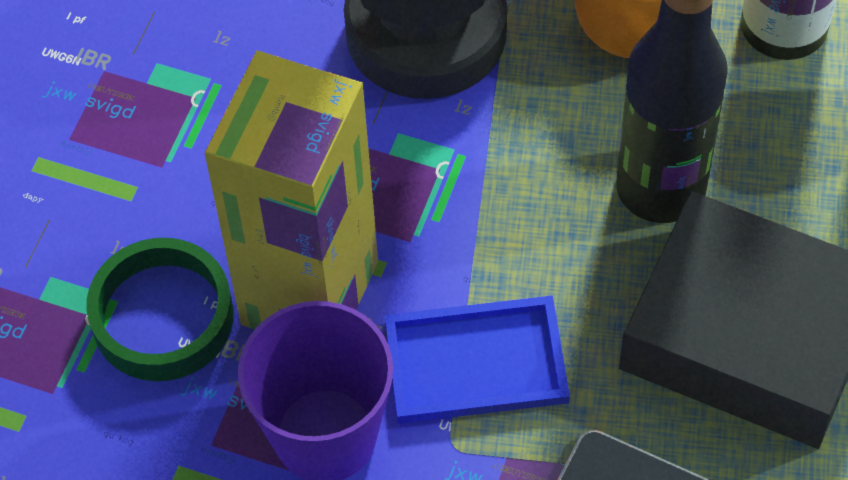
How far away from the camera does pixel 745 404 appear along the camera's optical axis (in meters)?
1.321

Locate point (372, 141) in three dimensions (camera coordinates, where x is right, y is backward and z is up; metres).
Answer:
(-0.035, -1.447, 0.066)

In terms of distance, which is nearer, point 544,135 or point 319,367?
point 319,367

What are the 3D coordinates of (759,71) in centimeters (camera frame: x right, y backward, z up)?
(22.8, -146.7, 11.5)

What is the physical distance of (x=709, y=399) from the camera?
1.337 m

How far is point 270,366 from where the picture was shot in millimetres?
1304

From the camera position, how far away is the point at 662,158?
134.1 centimetres

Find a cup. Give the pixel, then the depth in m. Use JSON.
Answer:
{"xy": [317, 387], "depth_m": 1.349}

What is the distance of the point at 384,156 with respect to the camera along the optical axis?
144.1 cm

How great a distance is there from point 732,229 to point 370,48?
0.903ft

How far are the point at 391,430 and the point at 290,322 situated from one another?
10.6cm

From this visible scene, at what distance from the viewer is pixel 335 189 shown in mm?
1235

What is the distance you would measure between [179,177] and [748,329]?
39.3cm

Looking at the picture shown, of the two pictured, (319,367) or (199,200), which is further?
(199,200)

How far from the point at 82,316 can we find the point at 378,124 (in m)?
0.238

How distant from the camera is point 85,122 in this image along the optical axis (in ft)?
4.790

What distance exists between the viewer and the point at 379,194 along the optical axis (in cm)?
142.7

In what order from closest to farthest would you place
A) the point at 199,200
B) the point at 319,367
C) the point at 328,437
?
1. the point at 328,437
2. the point at 319,367
3. the point at 199,200
